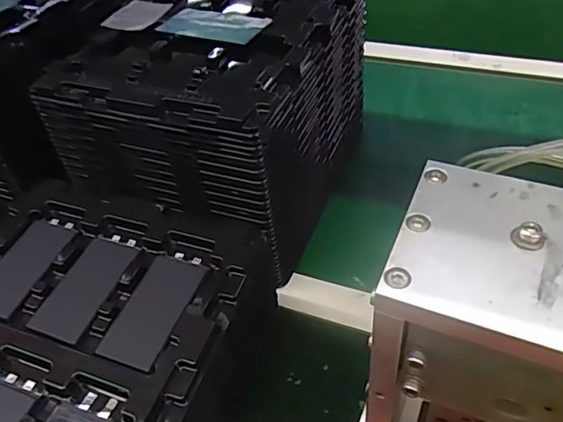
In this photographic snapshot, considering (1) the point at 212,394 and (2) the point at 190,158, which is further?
(2) the point at 190,158

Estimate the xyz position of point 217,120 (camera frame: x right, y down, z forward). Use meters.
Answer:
(-0.047, -0.067, 0.381)

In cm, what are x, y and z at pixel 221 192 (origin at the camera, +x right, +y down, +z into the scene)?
(-4.9, -1.5, 42.6)

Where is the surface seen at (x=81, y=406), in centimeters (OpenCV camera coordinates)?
(-12.2, 11.9, 31.8)

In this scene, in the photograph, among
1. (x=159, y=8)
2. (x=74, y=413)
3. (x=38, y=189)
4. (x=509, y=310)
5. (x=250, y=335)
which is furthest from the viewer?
(x=159, y=8)

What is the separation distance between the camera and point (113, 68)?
0.492 m

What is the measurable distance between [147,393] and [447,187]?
0.693 feet

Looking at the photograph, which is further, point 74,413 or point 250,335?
point 250,335

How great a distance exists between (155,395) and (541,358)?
21.9cm

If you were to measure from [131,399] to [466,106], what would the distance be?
54.4cm

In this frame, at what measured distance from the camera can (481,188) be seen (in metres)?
0.226

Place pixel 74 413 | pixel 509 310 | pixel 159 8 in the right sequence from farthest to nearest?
pixel 159 8, pixel 74 413, pixel 509 310

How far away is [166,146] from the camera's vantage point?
41.8 cm

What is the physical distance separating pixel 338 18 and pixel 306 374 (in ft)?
1.053

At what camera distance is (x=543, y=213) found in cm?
21.4

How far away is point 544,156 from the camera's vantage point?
222 mm

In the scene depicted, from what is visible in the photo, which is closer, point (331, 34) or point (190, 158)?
point (190, 158)

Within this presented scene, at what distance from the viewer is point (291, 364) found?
1.454 feet

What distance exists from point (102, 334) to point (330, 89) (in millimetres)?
298

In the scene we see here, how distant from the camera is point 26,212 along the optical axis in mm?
425

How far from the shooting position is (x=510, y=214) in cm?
21.5

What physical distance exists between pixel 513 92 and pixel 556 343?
568mm

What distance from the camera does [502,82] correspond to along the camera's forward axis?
0.683 metres
